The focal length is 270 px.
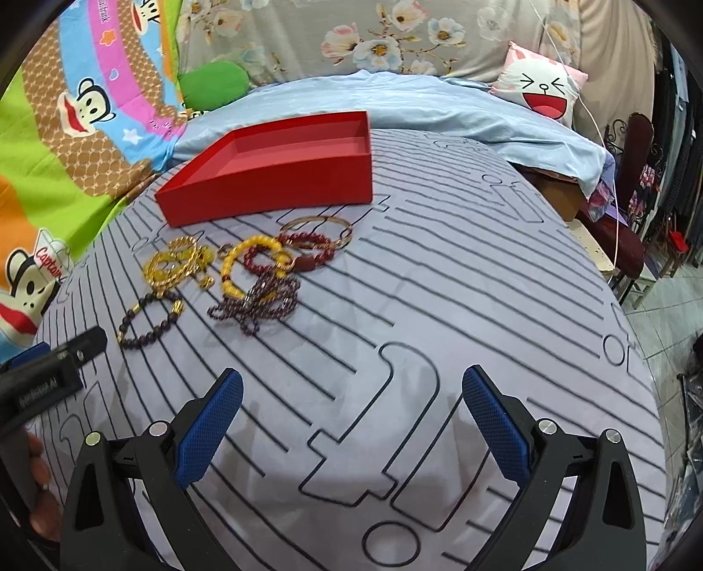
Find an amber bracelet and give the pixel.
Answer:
[246,264]

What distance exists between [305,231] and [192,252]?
0.108 metres

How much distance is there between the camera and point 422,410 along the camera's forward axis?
12.6 cm

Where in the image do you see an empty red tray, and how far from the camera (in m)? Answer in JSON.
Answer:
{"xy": [281, 176], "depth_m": 0.225}

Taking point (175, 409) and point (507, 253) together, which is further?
point (507, 253)

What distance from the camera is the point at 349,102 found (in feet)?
1.735

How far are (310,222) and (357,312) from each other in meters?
0.111

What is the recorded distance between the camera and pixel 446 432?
0.381 feet

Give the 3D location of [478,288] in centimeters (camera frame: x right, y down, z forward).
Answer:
(8.6, -0.5, 17.4)

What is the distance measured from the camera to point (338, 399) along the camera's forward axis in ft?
0.439

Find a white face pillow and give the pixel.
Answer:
(541,86)

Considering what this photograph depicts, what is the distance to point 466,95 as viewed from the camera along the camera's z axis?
71.8 centimetres

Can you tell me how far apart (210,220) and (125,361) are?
17.6 cm

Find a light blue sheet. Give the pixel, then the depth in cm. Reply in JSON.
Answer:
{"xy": [396, 101], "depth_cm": 52.5}

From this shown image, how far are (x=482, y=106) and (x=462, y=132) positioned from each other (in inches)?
8.34

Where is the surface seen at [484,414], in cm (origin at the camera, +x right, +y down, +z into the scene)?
(5.1, 4.6, 8.9)

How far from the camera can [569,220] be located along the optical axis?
0.601 metres

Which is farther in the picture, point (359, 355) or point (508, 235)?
point (508, 235)

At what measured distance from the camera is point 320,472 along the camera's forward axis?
10.8 cm

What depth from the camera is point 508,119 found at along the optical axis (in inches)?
18.08

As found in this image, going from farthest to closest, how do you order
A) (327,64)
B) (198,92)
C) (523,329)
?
(327,64) → (198,92) → (523,329)
